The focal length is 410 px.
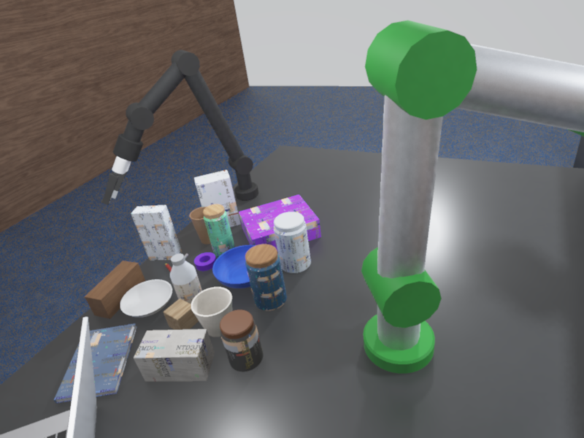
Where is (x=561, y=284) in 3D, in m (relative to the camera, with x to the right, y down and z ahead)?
(0.610, 0.148, 0.932)

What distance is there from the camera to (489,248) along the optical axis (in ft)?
3.50

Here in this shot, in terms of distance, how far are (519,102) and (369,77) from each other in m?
0.20

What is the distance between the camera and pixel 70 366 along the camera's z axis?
899 millimetres

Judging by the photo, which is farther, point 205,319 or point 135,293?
point 135,293

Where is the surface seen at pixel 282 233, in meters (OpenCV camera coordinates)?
(-0.024, 0.037, 1.018)

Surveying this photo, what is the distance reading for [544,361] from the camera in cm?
77.5

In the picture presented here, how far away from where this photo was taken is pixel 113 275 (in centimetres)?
106.9

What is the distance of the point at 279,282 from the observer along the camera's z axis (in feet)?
3.11

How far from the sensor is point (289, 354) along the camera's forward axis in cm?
86.5

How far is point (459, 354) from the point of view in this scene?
812 mm

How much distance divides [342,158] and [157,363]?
108.4cm

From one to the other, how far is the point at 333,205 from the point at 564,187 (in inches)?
27.93

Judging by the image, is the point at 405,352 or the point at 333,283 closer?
the point at 405,352

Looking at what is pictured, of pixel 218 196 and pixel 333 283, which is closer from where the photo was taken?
pixel 333 283

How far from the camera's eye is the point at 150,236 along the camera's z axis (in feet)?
3.83

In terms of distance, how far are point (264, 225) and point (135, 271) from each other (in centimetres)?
37.1
